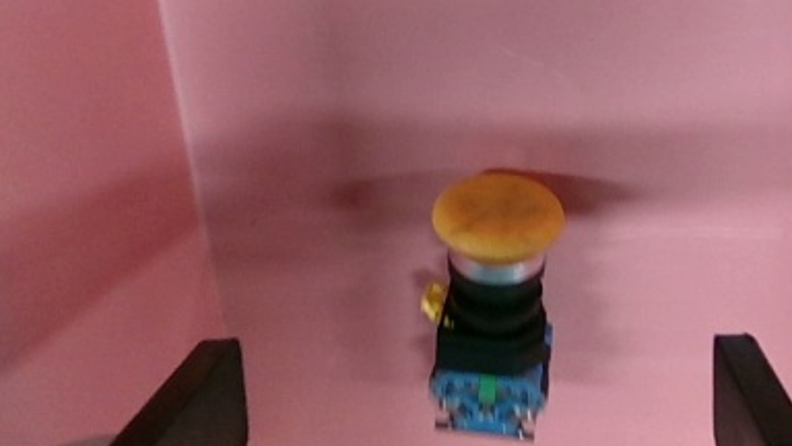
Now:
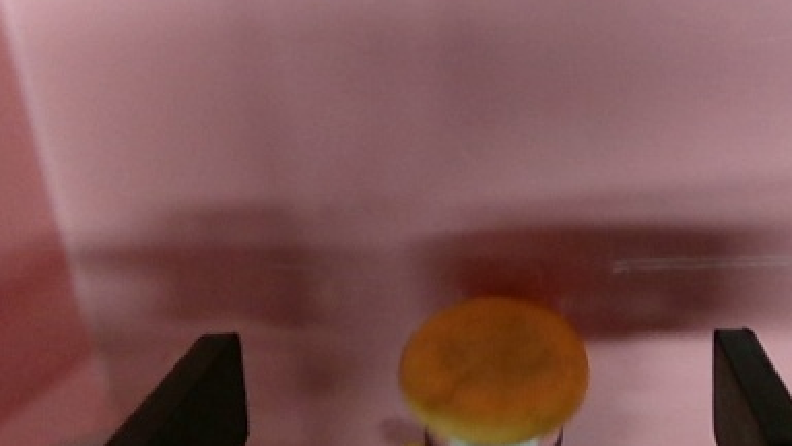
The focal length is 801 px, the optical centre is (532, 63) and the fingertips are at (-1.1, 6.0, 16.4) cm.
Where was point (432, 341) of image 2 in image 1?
[454, 196]
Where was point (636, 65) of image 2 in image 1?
[604, 8]
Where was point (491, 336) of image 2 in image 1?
[496, 194]
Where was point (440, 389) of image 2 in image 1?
[459, 224]
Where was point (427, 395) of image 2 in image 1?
[450, 227]
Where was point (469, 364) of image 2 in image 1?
[480, 209]
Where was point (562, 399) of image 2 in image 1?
[545, 232]
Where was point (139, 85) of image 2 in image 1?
[246, 19]
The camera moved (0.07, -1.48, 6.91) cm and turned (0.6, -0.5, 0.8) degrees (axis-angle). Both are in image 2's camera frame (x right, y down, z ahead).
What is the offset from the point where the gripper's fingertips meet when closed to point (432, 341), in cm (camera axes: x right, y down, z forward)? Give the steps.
Same point in image 1: (454, 196)
Lens distortion: small
Corrected for the turn = (454, 196) rotated by (-0.6, 0.5, -0.8) degrees = (463, 206)
Parallax in y = 206 - 341 = -135 px
Pixels from centre = 206 - 63 = 143 px
Depth = (focal length * move down - pixels from centre * move ahead) / parallax = (801 * (-1.48) - 143 * 6.91) / (-135) = (-1185.48 - 988.13) / (-135) = -2173.61 / (-135) = 16.1 cm
Right of the camera = (x - centre x) * depth / focal length = (432 - 532) * 16.1 / 801 = -2.0 cm
Down from the camera = (y - centre y) * depth / focal length = (341 - 63) * 16.1 / 801 = 5.6 cm
Offset = (right, down, depth) - fingertips = (-2.0, 5.6, 16.1) - (-1.1, 6.0, 16.4) = (-0.9, -0.4, -0.3) cm
If I closed now, would that point be between the fingertips? yes
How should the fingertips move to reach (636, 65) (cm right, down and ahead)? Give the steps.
Same point in image 1: (604, 8)
Lens distortion: small
Corrected for the turn = (604, 8) rotated by (-0.6, 0.5, -0.8) degrees = (610, 15)
Parallax in y = 15 - 65 = -50 px
Pixels from centre = 15 - 63 = -48 px
Depth = (focal length * move down - pixels from centre * move ahead) / parallax = (801 * (-1.48) - (-48) * 6.91) / (-50) = (-1185.48 - (-331.68)) / (-50) = -853.8 / (-50) = 17.1 cm
Right of the camera = (x - centre x) * depth / focal length = (636 - 532) * 17.1 / 801 = 2.2 cm
Down from the camera = (y - centre y) * depth / focal length = (65 - 63) * 17.1 / 801 = 0.0 cm
Offset = (right, down, depth) - fingertips = (2.2, 0.0, 17.1) - (-1.1, 6.0, 16.4) = (3.3, -6.0, 0.7) cm
If I closed now, would that point be between the fingertips? no
